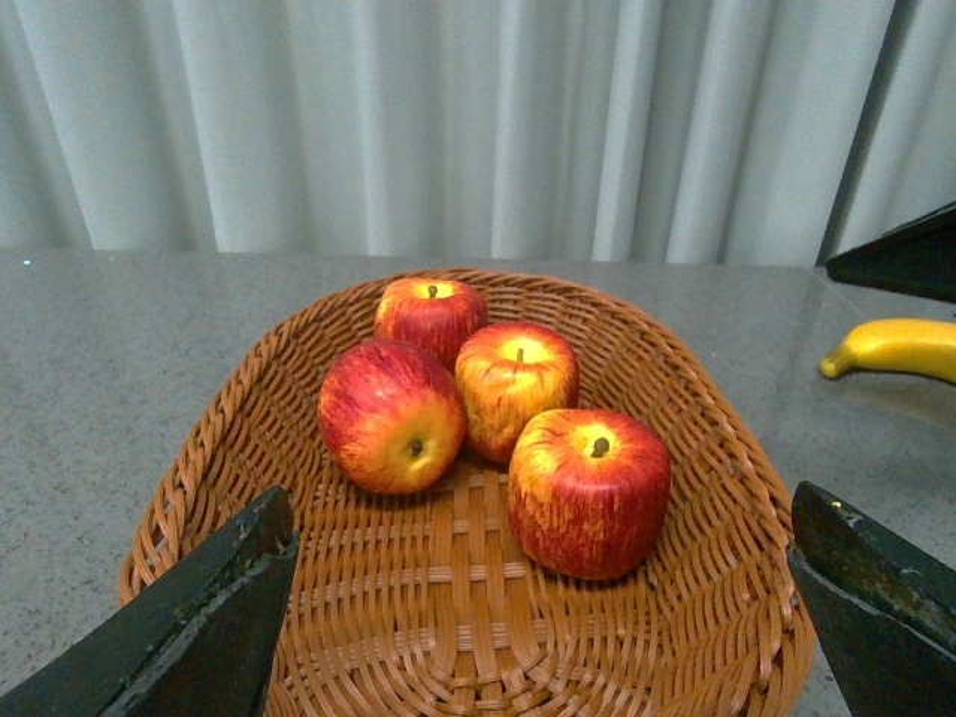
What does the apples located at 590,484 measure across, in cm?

about 6.5cm

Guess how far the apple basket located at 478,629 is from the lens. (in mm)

about 240mm

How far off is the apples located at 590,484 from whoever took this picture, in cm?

about 23.1cm

